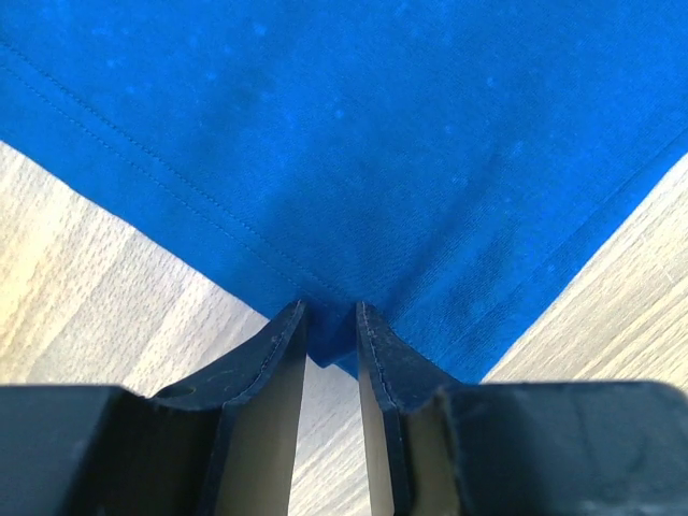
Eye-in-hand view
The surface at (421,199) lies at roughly 14 cm from the camera.
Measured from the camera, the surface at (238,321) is 16 cm away.
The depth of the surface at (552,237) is 14 cm.
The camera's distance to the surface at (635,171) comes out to 13 cm.
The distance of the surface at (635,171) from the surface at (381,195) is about 8 cm.
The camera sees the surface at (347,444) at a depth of 17 cm.
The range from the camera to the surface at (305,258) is 15 cm.
